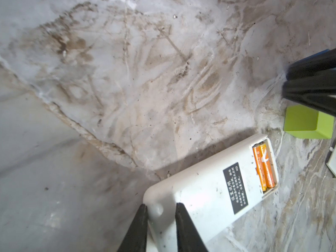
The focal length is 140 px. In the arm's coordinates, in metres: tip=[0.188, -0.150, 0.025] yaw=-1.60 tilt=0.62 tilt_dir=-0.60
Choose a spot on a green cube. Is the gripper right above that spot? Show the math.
Green cube: pixel (307, 123)
Spot straight below the gripper: (159, 214)
Offset right in the image ≈ 0.164 m
Offset up in the image ≈ 0.062 m
Image right, in the arm's axes = (cos(yaw), sin(yaw)) = (cos(-1.60), sin(-1.60)) = (-0.029, -1.000)
Image up, in the arm's axes = (-sin(yaw), cos(yaw)) = (1.000, -0.029)
Move = offset right × image right + offset up × image up = 0.164 × (-0.029, -1.000) + 0.062 × (1.000, -0.029) = (0.057, -0.166) m
Goal = tip + move = (0.188, -0.150) + (0.057, -0.166) = (0.245, -0.316) m
Length of the move = √(0.057² + (-0.166)²) = 0.176 m
Lined up (within 0.02 m)? 0.176 ≥ 0.02, so no
